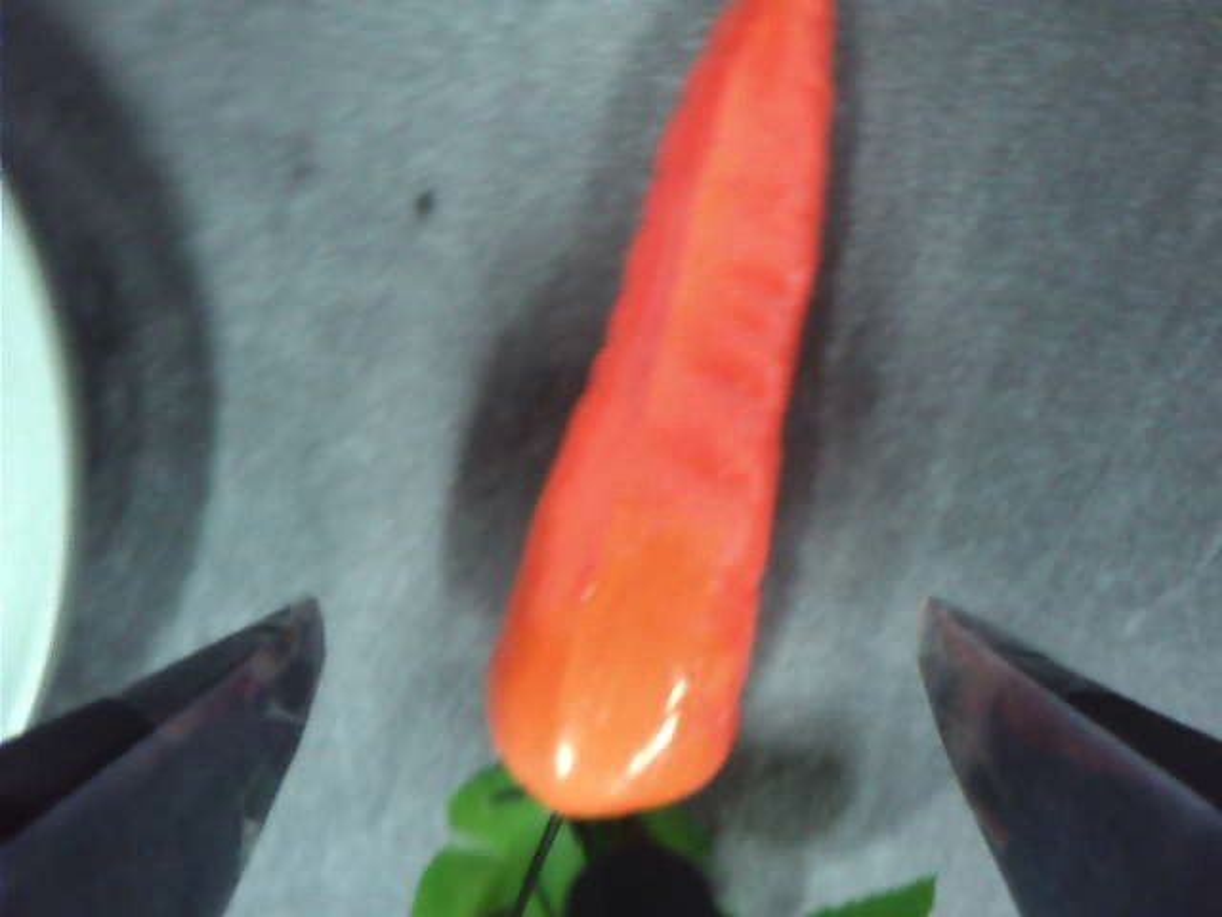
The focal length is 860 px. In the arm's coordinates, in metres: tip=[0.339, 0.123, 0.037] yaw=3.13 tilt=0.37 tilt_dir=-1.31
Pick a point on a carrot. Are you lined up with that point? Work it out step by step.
Carrot: pixel (669, 461)
Where the gripper would land: (625, 622)
Error right in the picture ~ 0.007 m
Error up in the picture ~ 0.025 m
Picture right, in the arm's axes = (cos(yaw), sin(yaw)) = (cos(3.13), sin(3.13)) = (-1.000, 0.012)
Picture up, in the arm's axes = (-sin(yaw), cos(yaw)) = (-0.012, -1.000)
Move = error right * picture right + error up * picture up = 0.007 * (-1.000, 0.012) + 0.025 * (-0.012, -1.000) = (-0.007, -0.025) m
Target = tip + move = (0.339, 0.123) + (-0.007, -0.025) = (0.332, 0.098) m
Length of the move = sqrt((-0.007)**2 + (-0.025)**2) = 0.026 m
Lined up (within 0.02 m)? 0.026 >= 0.02, so no
